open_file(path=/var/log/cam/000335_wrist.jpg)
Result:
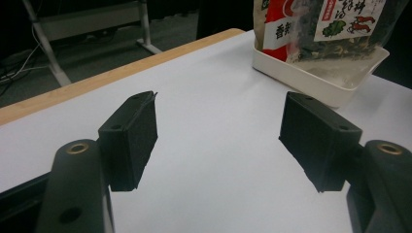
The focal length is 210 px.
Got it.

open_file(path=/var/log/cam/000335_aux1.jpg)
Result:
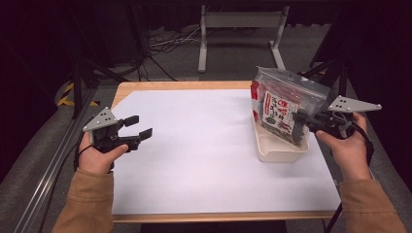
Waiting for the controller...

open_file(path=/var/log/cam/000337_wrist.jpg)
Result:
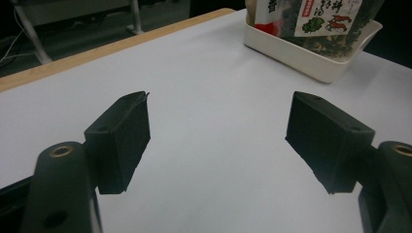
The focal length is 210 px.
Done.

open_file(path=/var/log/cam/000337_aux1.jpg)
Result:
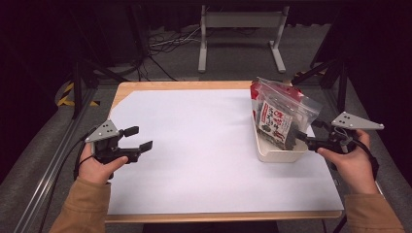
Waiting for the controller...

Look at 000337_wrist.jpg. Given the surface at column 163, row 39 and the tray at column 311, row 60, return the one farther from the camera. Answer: The surface at column 163, row 39 sits farther back.
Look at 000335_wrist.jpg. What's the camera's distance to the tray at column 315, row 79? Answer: Roughly 39.8 cm from the viewpoint.
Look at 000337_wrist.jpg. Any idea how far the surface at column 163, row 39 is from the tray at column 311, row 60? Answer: roughly 31.4 cm
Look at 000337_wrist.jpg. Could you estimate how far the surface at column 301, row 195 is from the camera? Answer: Its depth is about 24.2 cm.
